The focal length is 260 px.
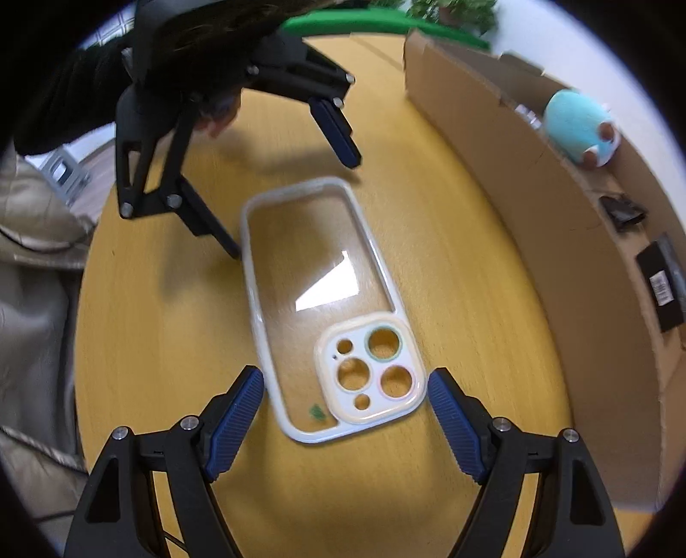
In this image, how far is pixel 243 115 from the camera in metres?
0.219

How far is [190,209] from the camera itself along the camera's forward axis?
0.376 feet

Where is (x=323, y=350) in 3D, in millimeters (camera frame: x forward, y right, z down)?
(126, -10, 25)

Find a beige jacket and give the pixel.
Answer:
[30,266]

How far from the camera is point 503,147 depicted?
0.128m

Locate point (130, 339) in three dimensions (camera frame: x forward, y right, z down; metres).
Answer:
(0.130, -0.142, 0.027)

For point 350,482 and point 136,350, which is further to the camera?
point 136,350

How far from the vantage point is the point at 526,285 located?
5.79 inches

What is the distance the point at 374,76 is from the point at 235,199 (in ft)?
0.896

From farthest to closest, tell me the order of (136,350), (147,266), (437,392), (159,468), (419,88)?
(419,88) > (147,266) > (136,350) > (437,392) > (159,468)

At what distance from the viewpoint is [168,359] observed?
0.415 ft

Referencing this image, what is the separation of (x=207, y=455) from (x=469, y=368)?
0.128 metres

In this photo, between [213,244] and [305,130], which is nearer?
[213,244]

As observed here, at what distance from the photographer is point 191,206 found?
4.46 inches

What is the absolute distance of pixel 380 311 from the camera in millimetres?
140

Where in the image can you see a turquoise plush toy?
[578,128]

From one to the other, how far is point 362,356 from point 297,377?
1.35 inches

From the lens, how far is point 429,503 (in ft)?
0.331

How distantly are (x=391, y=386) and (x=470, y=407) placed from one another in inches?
1.93
